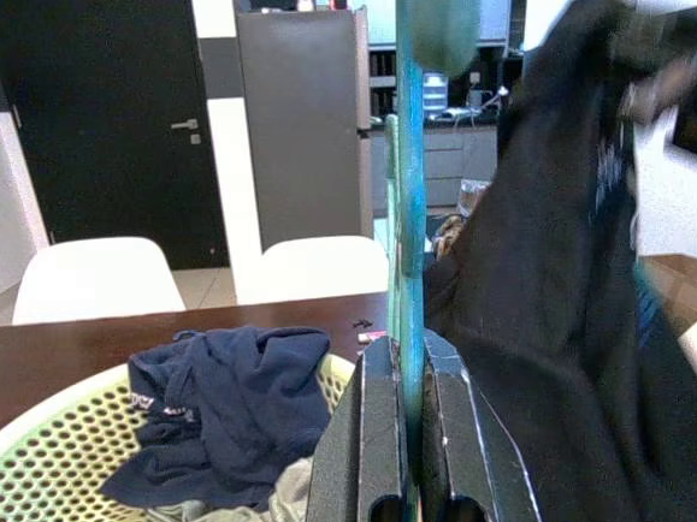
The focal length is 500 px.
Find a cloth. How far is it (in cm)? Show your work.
Pixel: (232, 399)
Endpoints: (214, 506), (216, 330)
Apparent span = √((216 - 214)² + (506 - 330)²) = 176 px
Real span ≈ 16.2 cm
Depth = focal length × real span / apparent span = 500 × 16.2 / 176 = 46.0 cm
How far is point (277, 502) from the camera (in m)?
0.36
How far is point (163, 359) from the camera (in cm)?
47.8
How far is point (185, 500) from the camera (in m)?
0.40
